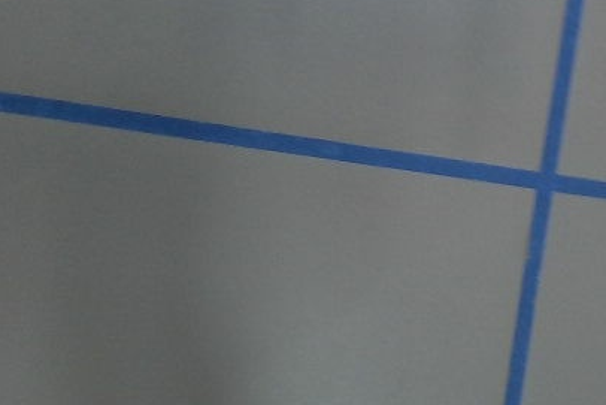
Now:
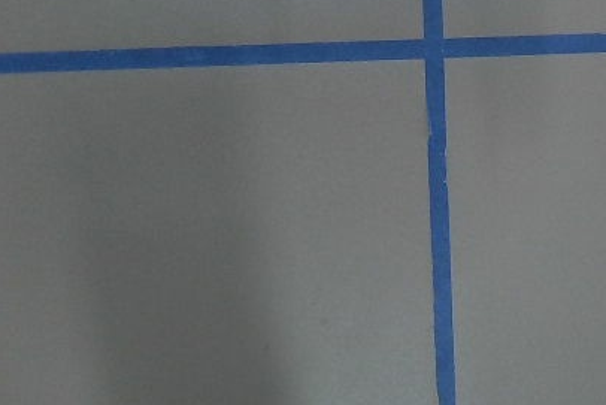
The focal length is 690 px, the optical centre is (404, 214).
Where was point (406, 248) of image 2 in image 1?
[487, 358]
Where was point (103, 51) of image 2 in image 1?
[247, 128]
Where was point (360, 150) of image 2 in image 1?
[463, 260]
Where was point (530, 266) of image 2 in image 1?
[594, 392]
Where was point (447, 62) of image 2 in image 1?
[555, 195]
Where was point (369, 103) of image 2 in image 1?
[479, 220]
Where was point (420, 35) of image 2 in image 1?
[536, 167]
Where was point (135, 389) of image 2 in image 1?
out of view
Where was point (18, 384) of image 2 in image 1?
out of view
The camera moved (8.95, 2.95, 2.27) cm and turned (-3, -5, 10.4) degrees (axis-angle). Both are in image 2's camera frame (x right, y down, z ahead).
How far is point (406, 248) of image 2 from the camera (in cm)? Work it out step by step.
Match in image 1: (487, 358)
Lens distortion: small
With the camera's turn undone = (487, 358) rotated by (3, 5, -10.4) degrees = (569, 300)
Shift in x = 569 - 406 = 163 px
Pixels from centre = 569 - 404 = 165 px
Depth = (focal length × move right - pixels from centre × move ahead) / shift = (690 × 8.95 - 165 × 2.27) / 163 = (6175.5 - 374.55) / 163 = 5800.95 / 163 = 35.6 cm
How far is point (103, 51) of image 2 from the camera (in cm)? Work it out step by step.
Match in image 1: (247, 128)
Lens distortion: small
With the camera's turn undone = (247, 128) rotated by (3, 5, -10.4) degrees = (292, 117)
Shift in x = 292 - 103 = 189 px
Pixels from centre = 292 - 404 = -112 px
Depth = (focal length × move right - pixels from centre × move ahead) / shift = (690 × 8.95 - (-112) × 2.27) / 189 = (6175.5 - (-254.24)) / 189 = 6429.74 / 189 = 34.0 cm
